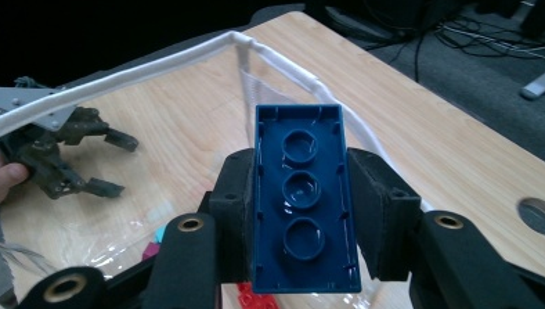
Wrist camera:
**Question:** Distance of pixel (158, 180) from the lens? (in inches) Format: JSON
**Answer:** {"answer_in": 15}

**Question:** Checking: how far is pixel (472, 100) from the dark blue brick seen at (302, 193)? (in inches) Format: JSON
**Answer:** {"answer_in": 63}

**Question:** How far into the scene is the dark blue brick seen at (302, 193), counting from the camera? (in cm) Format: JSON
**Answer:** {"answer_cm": 9}

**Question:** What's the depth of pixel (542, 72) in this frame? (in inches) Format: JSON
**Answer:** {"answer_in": 59}

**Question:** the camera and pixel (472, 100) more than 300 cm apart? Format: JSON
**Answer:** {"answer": false}

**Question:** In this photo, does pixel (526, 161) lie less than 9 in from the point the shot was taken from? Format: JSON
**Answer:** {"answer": false}

